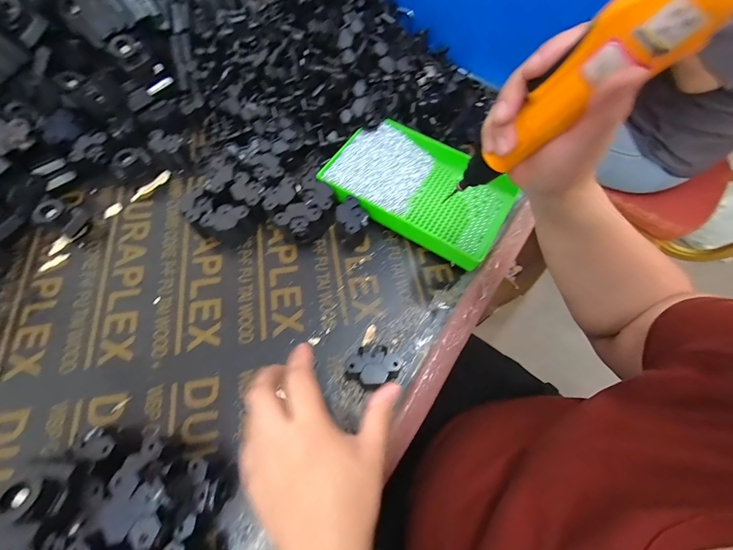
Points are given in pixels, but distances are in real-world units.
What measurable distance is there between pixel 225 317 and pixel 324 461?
0.23m

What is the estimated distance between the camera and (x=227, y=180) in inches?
16.31

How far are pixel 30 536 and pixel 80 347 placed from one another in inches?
7.27

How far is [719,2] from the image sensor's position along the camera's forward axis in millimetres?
144

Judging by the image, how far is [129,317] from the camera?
1.257 ft

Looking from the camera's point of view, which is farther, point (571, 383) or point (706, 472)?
point (571, 383)

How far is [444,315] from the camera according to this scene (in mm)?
385

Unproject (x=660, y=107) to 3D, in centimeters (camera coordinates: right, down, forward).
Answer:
(63.5, -36.1, 68.0)

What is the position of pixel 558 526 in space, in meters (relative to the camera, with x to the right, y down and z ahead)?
(0.120, 0.158, 0.197)

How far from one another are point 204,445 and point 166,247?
25.4 cm

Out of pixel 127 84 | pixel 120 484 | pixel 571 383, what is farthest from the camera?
pixel 571 383

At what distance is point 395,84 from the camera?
466 mm

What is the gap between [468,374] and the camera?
55.4 centimetres

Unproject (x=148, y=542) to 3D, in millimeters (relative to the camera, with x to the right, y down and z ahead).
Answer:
(-156, 191, 225)

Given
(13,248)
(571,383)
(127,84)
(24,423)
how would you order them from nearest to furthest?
(24,423) → (13,248) → (127,84) → (571,383)

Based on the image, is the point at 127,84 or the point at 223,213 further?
the point at 127,84

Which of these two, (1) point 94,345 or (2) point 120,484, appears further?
(1) point 94,345

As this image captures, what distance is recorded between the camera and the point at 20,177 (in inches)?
16.48

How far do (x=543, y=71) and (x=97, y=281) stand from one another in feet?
1.71

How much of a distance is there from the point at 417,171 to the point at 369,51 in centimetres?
18.5

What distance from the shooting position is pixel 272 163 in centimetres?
43.2

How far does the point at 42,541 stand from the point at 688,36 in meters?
0.54

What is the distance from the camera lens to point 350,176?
1.418ft
